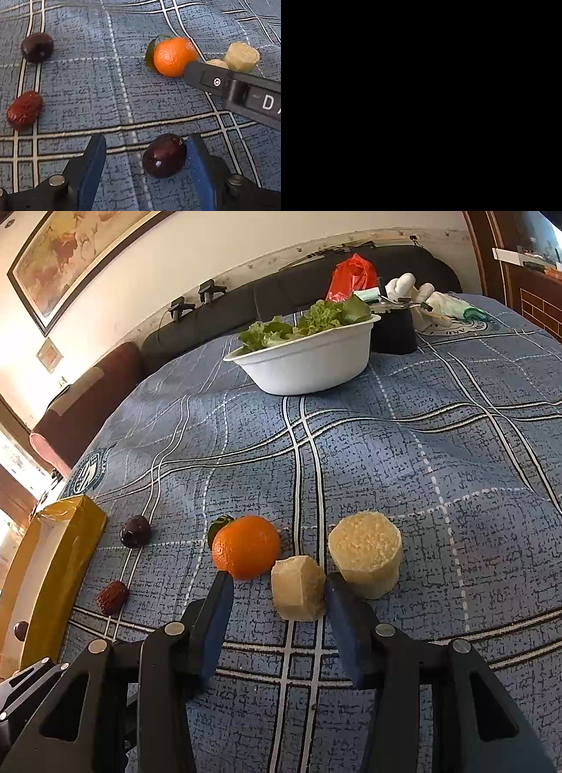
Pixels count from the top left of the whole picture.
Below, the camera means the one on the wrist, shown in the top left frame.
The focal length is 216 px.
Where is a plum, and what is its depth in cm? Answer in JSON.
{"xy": [164, 160], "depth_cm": 11.6}
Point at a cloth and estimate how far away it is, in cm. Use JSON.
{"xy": [85, 14], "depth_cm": 20.2}
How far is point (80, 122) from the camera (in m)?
0.144
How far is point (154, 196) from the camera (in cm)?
12.1
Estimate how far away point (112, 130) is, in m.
0.146
